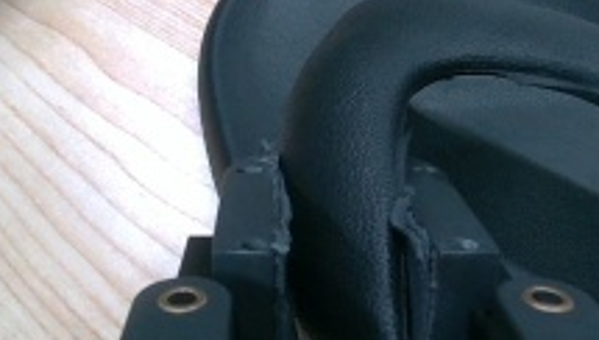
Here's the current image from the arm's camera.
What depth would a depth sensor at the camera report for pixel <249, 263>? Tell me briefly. Around 0.075 m.
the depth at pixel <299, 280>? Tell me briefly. Maybe 0.089 m.
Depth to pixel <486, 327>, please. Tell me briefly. Roughly 0.071 m from the viewpoint.
